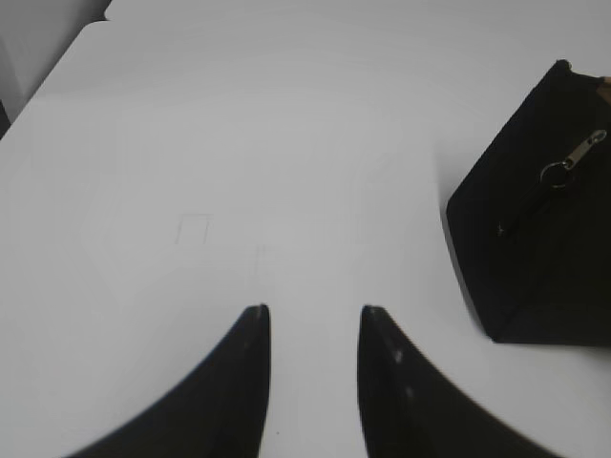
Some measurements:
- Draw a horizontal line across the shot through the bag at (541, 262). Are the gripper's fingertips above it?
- no
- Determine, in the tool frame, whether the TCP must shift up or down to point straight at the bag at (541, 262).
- down
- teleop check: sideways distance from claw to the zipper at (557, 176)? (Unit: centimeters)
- right 15.1 centimeters
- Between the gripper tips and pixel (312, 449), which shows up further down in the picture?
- pixel (312, 449)
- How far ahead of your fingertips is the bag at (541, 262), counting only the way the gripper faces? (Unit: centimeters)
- roughly 17.7 centimeters
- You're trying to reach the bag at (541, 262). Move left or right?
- right
